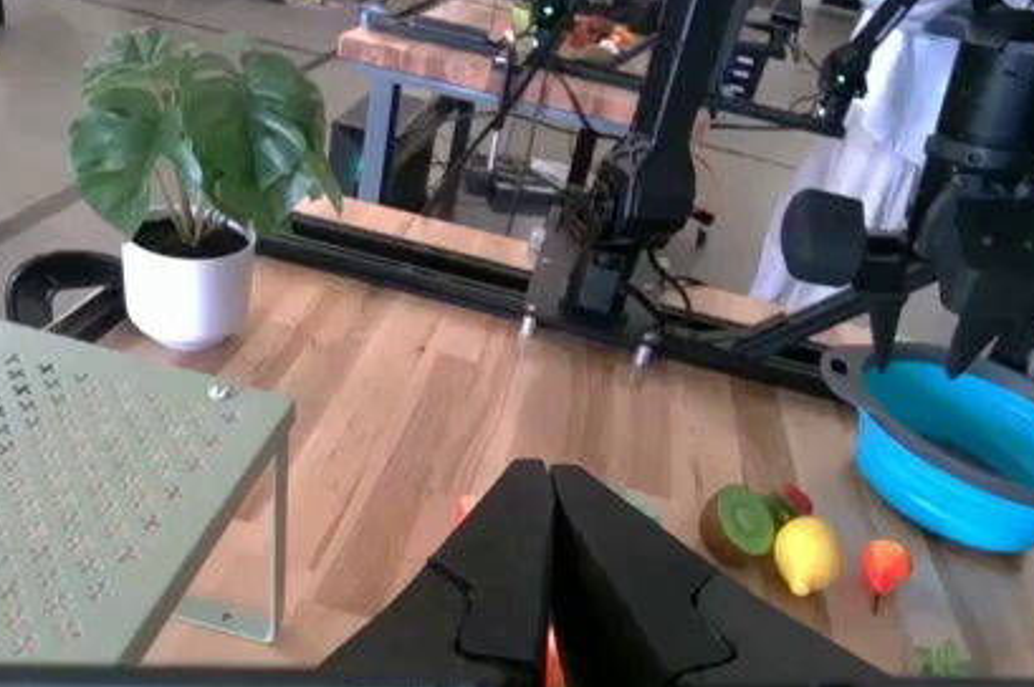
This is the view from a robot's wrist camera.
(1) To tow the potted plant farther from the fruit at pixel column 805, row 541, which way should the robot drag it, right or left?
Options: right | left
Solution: left
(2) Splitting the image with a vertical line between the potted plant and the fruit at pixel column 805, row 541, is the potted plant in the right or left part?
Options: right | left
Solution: left
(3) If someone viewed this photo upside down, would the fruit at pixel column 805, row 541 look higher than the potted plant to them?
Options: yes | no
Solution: yes
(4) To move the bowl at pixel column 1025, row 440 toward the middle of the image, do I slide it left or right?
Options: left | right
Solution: left
